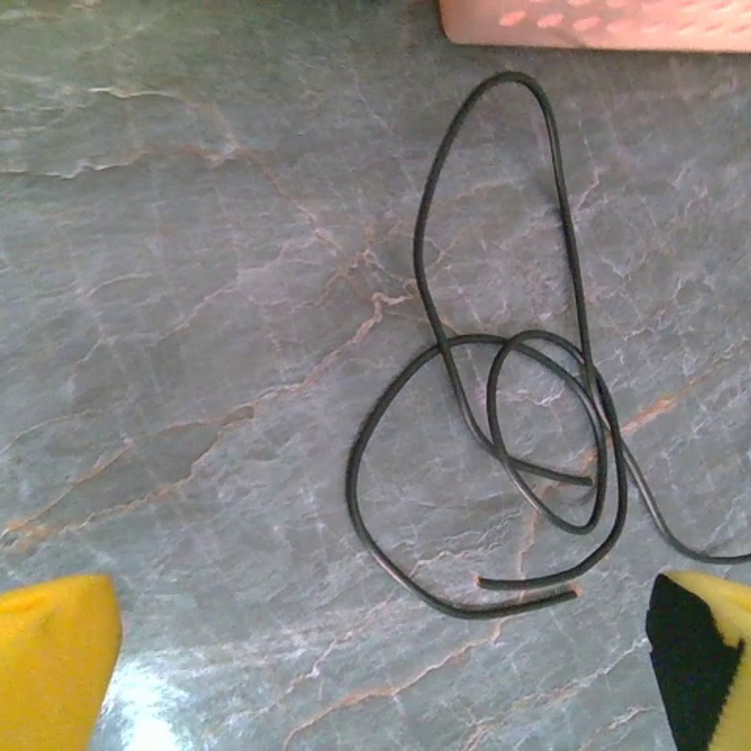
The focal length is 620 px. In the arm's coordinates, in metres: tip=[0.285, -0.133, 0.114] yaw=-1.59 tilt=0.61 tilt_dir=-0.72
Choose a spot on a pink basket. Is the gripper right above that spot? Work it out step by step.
Pink basket: pixel (601, 24)
Going straight down, the gripper lands at: (241, 493)
Error right in the image ≈ 0.117 m
Error up in the image ≈ 0.153 m
Image right, in the arm's axes = (cos(yaw), sin(yaw)) = (cos(-1.59), sin(-1.59)) = (-0.019, -1.000)
Image up, in the arm's axes = (-sin(yaw), cos(yaw)) = (1.000, -0.019)
Move = error right · image right + error up · image up = 0.117 · (-0.019, -1.000) + 0.153 · (1.000, -0.019) = (0.151, -0.120) m
Target = tip + move = (0.285, -0.133) + (0.151, -0.120) = (0.436, -0.253) m
Distance to move = √(0.151² + (-0.120)²) = 0.193 m
Lined up (within 0.02 m)? 0.193 ≥ 0.02, so no
